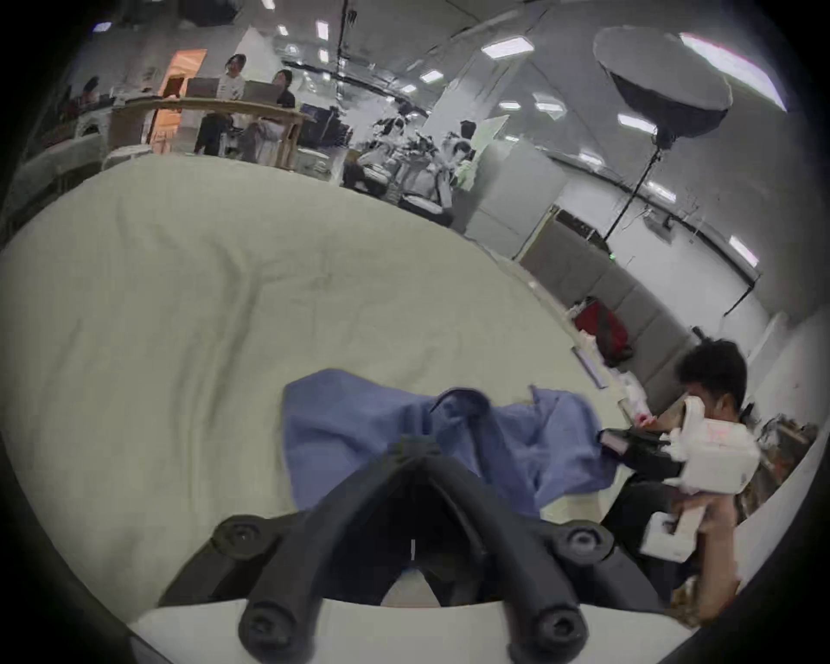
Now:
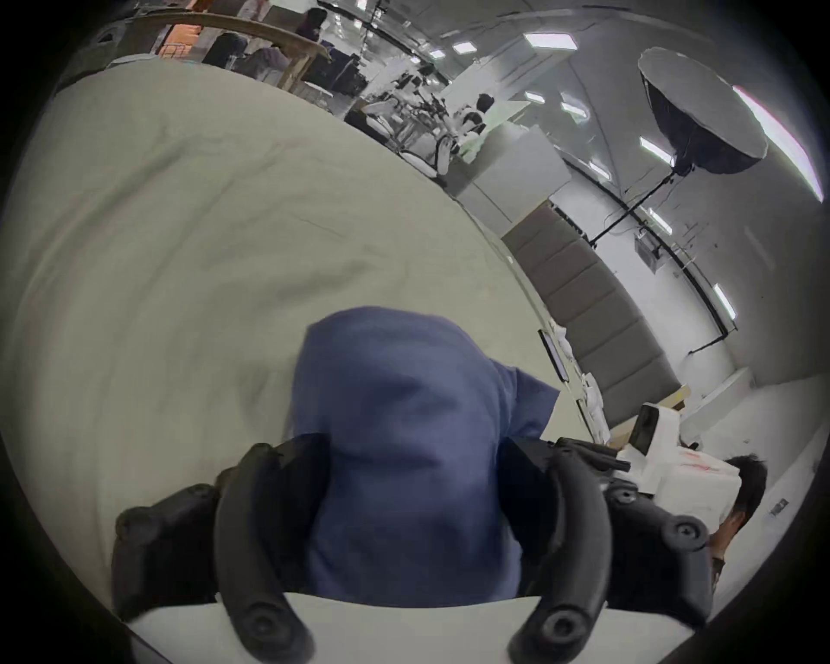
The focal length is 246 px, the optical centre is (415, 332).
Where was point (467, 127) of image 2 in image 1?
[459, 157]
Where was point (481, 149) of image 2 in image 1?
[477, 174]
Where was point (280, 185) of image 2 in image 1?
[353, 296]
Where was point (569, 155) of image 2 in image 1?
[558, 153]
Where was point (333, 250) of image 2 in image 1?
[413, 344]
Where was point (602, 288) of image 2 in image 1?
[622, 289]
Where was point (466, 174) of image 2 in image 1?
[470, 202]
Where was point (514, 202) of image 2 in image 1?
[521, 217]
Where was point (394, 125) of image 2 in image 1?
[389, 168]
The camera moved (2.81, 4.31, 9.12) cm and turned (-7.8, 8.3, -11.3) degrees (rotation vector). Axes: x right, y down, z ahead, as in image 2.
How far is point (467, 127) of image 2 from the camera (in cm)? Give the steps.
Match in image 1: (459, 157)
Lens distortion: too large to triangulate
Depth ≈ 204.7 cm
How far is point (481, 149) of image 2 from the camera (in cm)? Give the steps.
Match in image 1: (477, 174)
Lens distortion: too large to triangulate
Depth ≈ 278.4 cm
